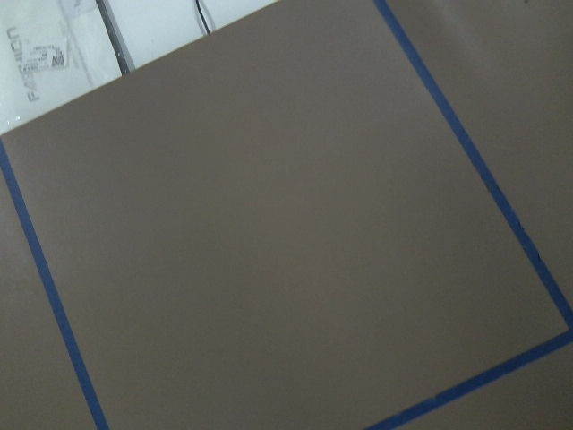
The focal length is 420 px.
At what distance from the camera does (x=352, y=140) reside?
0.39 meters

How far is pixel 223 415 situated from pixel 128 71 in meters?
0.41

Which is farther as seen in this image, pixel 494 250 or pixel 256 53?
pixel 256 53

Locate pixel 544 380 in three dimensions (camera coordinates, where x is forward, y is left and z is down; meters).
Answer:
(0.344, -0.214, 0.135)

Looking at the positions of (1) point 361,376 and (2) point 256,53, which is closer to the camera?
(1) point 361,376

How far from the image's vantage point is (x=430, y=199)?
0.38 metres

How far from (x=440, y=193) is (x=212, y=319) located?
0.23 m

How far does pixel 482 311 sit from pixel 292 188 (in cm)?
19.7

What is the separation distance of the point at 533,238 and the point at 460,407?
15.7 cm

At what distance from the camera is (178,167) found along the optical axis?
1.304 feet

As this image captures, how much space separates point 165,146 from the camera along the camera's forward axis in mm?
402

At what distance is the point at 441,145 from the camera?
382 mm

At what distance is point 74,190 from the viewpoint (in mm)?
402

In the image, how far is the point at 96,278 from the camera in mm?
387

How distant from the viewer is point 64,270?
391 millimetres

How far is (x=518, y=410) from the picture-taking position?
0.34 m

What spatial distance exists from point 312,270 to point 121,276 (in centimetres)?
17.7

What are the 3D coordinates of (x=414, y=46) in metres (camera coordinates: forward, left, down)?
(0.398, -0.121, -0.164)

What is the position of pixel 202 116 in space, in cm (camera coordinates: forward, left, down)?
(40.4, 8.1, -9.8)

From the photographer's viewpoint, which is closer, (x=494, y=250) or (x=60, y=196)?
(x=494, y=250)

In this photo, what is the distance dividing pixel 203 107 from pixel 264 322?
0.693 feet
